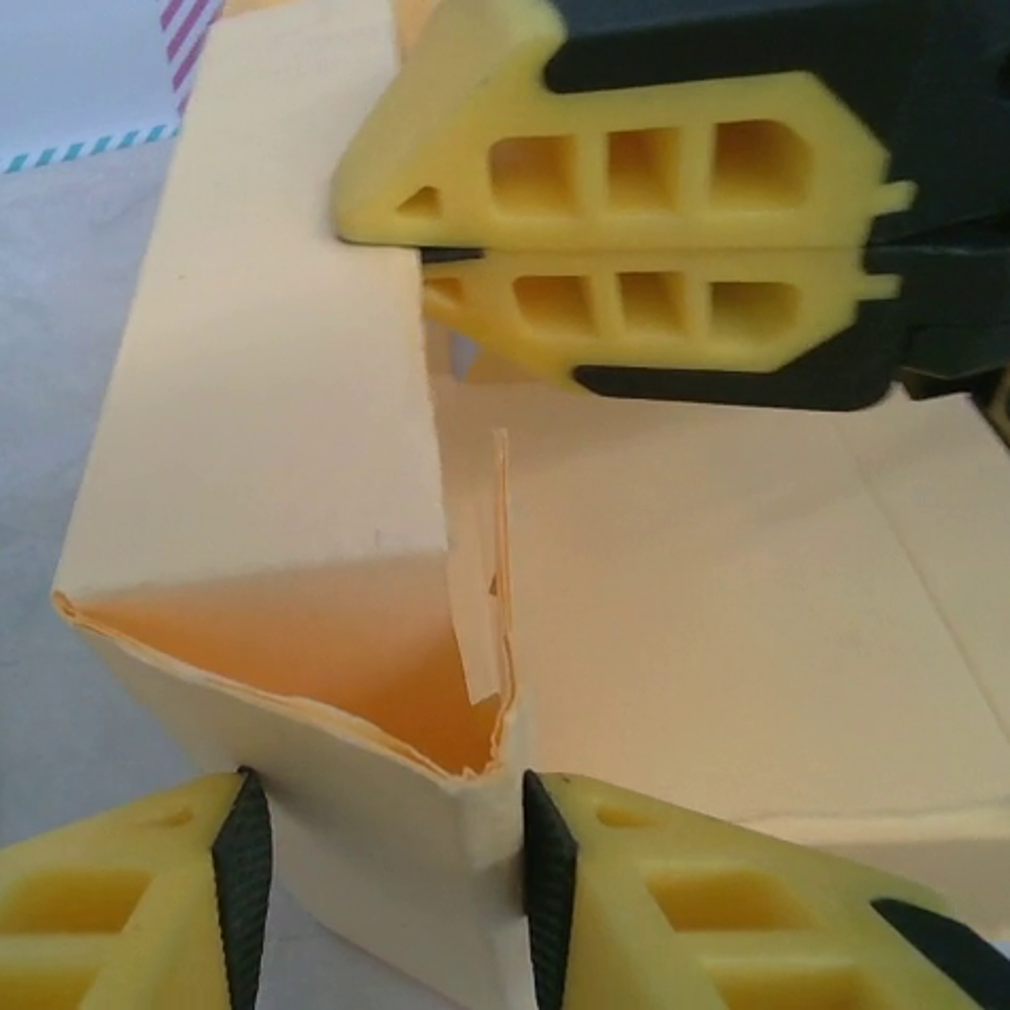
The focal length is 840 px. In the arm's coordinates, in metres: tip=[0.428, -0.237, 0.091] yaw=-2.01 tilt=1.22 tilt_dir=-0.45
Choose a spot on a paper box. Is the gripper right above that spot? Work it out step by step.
Paper box: at (298, 414)
Where the gripper would land: (396, 818)
Offset right in the image ≈ -0.010 m
Offset up in the image ≈ 0.029 m
Image right, in the arm's axes = (cos(yaw), sin(yaw)) = (cos(-2.01), sin(-2.01)) = (-0.425, -0.905)
Image up, in the arm's axes = (-sin(yaw), cos(yaw)) = (0.905, -0.425)
Move = offset right * image right + offset up * image up = -0.010 * (-0.425, -0.905) + 0.029 * (0.905, -0.425) = (0.030, -0.003) m
Goal = tip + move = (0.428, -0.237) + (0.030, -0.003) = (0.458, -0.240) m
Length of the move = sqrt(0.030^2 + (-0.003)^2) = 0.030 m
Lined up (within 0.02 m)? 0.030 >= 0.02, so no
